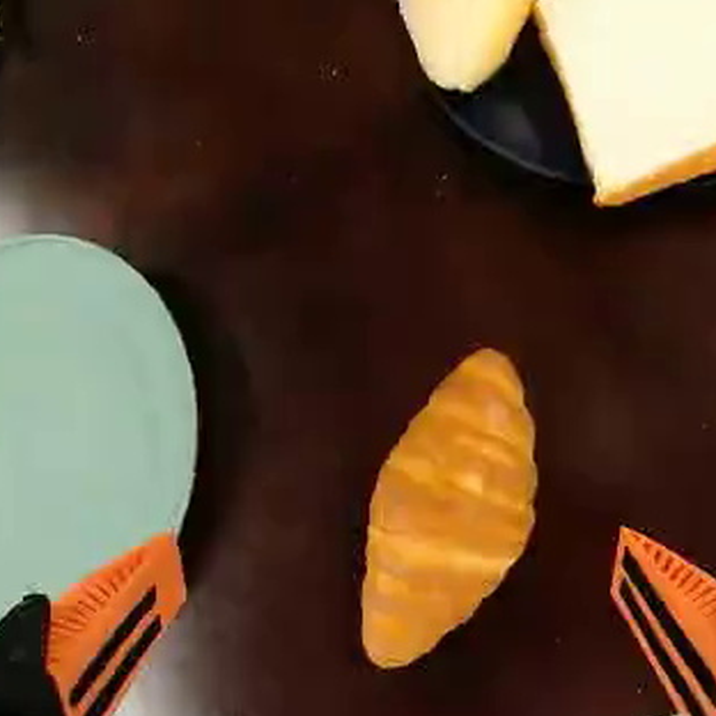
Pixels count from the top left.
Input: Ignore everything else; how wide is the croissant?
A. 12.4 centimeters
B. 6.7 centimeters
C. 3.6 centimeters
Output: B
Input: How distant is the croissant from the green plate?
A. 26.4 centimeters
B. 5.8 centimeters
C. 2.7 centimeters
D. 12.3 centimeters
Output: A
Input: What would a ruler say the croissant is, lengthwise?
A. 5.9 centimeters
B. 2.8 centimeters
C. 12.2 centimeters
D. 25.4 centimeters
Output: C
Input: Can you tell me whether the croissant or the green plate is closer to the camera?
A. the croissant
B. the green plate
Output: A
